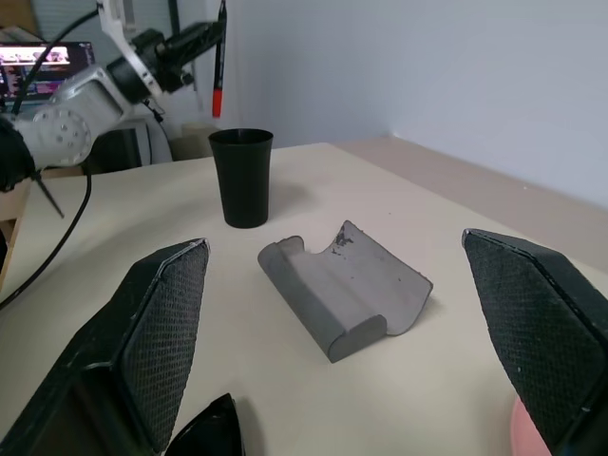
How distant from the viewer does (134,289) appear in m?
0.069

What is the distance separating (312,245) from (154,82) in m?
0.251

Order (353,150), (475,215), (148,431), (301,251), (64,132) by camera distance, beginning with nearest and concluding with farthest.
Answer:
(148,431), (64,132), (301,251), (475,215), (353,150)

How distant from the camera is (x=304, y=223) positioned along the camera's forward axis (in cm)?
51.0

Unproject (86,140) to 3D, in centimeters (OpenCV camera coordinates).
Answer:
(-21.3, -8.6, 37.3)

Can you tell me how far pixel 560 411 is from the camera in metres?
0.065

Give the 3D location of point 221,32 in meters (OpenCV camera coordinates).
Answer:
(-0.088, -0.216, 0.418)

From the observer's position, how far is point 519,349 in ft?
0.250

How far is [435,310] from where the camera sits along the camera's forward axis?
355 mm

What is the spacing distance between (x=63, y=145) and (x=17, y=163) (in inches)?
1.63

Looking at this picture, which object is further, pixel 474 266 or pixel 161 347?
pixel 474 266

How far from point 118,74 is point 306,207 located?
0.950ft

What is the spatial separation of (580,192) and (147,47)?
66.1cm

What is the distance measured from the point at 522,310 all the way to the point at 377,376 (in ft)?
0.768

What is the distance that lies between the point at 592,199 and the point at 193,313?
0.702m

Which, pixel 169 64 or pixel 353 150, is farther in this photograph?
pixel 353 150

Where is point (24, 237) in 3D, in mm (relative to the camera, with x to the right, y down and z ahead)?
(-344, 13, 463)

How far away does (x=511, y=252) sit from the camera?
0.259 ft

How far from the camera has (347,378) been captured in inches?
11.23

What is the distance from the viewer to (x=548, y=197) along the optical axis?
2.027 ft

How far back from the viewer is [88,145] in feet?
1.235

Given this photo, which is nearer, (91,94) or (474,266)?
(474,266)

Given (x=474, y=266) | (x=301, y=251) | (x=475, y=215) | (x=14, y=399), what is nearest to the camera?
(x=474, y=266)
